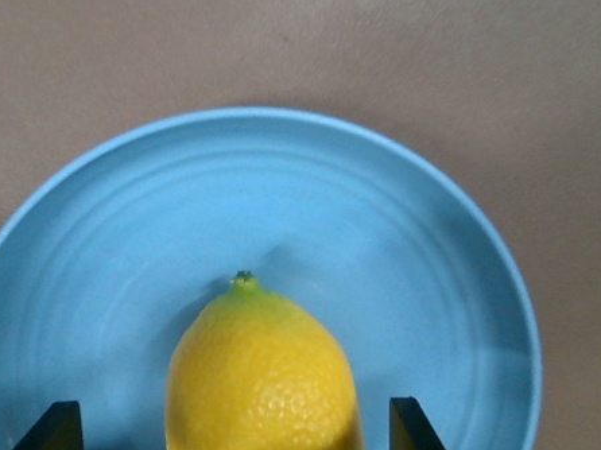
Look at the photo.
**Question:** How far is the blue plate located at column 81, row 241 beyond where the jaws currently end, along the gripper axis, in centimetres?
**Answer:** 1.1 centimetres

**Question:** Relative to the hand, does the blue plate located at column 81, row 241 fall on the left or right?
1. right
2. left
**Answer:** 2. left

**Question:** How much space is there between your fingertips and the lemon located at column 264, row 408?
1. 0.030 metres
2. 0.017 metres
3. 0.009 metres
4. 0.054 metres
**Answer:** 1. 0.030 metres

